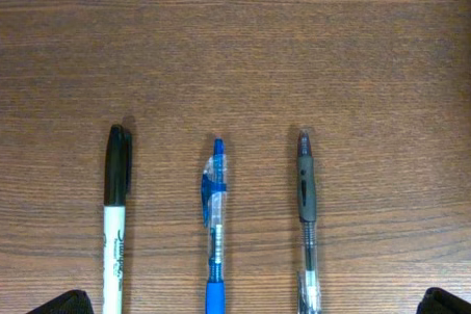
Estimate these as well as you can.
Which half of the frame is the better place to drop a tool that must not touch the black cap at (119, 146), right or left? Right.
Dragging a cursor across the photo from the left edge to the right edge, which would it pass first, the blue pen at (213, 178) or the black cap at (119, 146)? The black cap.
